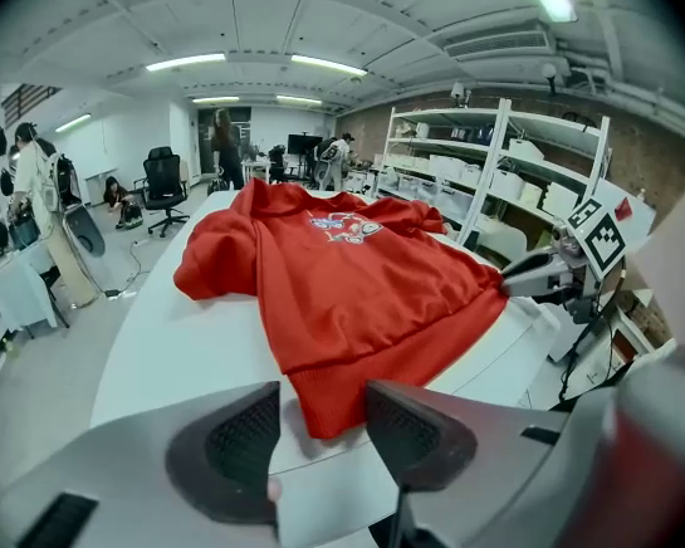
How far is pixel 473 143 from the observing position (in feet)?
5.51

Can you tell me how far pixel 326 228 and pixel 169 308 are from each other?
0.27 m

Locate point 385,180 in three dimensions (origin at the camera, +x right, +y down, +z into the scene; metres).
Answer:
(0.751, -1.630, 3.125)

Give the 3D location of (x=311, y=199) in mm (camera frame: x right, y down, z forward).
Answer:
(-69, -170, 413)

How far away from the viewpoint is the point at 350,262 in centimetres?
24.1

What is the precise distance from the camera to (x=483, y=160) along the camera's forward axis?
205.3cm

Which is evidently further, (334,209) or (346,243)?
(334,209)

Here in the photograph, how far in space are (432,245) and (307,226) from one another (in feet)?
0.81

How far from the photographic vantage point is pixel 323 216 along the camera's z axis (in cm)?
40.2

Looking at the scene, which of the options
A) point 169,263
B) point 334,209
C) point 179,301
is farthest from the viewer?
point 334,209

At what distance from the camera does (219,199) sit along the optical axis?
505 millimetres

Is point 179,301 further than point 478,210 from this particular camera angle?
No

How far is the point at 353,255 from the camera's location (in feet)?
0.85

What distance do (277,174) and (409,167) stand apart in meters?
3.03

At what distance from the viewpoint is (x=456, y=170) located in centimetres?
196.4

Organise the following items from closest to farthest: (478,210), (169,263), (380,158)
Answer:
(169,263), (478,210), (380,158)

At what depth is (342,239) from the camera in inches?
12.04

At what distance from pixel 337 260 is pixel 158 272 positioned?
244mm

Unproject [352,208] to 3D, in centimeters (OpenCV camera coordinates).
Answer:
(2.4, -15.3, 42.9)

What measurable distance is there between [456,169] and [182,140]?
6276 millimetres

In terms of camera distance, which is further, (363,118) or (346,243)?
(363,118)

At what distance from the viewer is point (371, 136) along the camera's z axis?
176.25 inches

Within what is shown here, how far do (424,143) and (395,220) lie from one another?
2936mm
